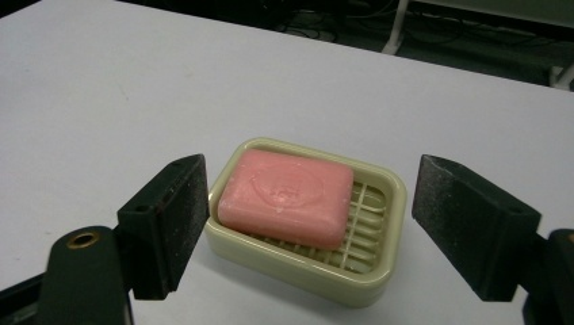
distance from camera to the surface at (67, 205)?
23.2 centimetres

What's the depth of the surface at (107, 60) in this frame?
36.2 centimetres

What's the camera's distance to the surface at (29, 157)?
26.8 centimetres

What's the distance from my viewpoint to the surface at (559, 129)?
26.1 centimetres

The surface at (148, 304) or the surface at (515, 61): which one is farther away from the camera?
the surface at (515, 61)

